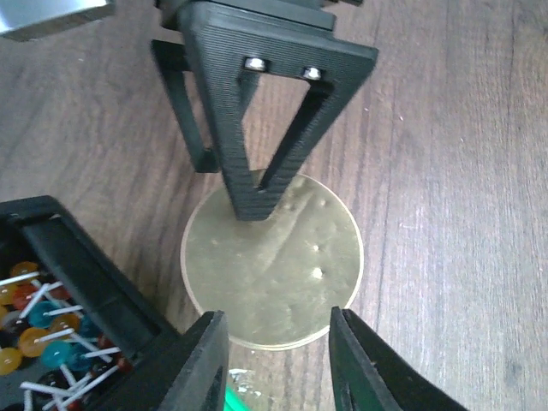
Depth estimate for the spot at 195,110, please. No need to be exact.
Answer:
Roughly 9 inches.
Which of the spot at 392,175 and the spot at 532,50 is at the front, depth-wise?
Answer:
The spot at 392,175 is nearer the lens.
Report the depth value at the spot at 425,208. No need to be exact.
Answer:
9 inches from the camera.
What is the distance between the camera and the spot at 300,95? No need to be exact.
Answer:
10 inches from the camera.
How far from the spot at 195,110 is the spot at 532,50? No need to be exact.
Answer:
Somewhere around 11 inches.
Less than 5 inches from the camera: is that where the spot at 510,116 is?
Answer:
nope
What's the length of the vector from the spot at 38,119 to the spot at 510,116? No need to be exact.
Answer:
Approximately 14 inches.
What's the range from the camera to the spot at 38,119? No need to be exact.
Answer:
9 inches.
